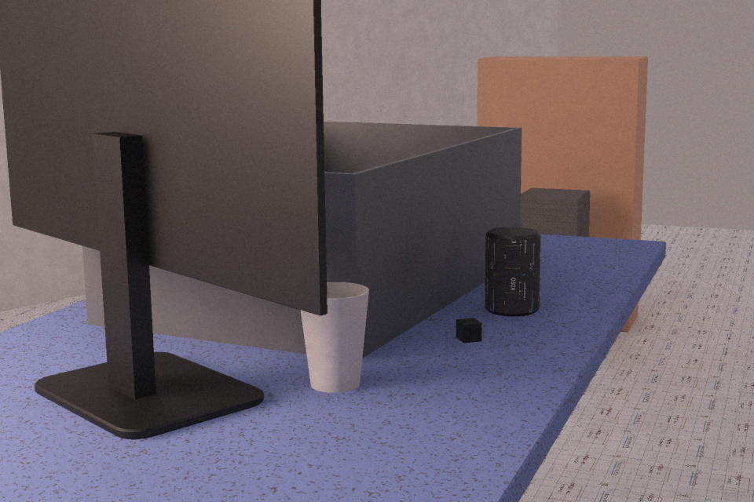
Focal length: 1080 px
Q: What's the distance to the monitor @ [168, 175] from the camera position (metres)? Tell me briefly.
A: 1.1 metres.
Q: What's the distance to the cup @ [337, 338] from the camera position (metres)? Tell me briefly.
A: 1.1 metres.
Q: What's the distance to the cube @ [469, 330] from the camera position (metres)? Tell me briefly.
A: 1.3 metres.
Q: What's the distance to the surface at [516, 395] from the camera position (metres)? Tell me briefly.
A: 1.1 metres.
Q: What's the distance to the can @ [512, 271] from the camera position (metres)? Tell me briefly.
A: 1.4 metres.
Q: What's the distance to the surface at [487, 263] from the camera position (metres)? Tell me briefly.
A: 1.5 metres.
Q: If I drew a straight line from the monitor @ [168, 175] to the cube @ [469, 330], how long would it be (metres)? Tell me briefly.
A: ~0.5 metres
Q: Give an estimate of the distance between the can @ [512, 271] and the cup @ [337, 338]. Use metres. Tell me briefly.
A: Roughly 0.4 metres in a straight line.
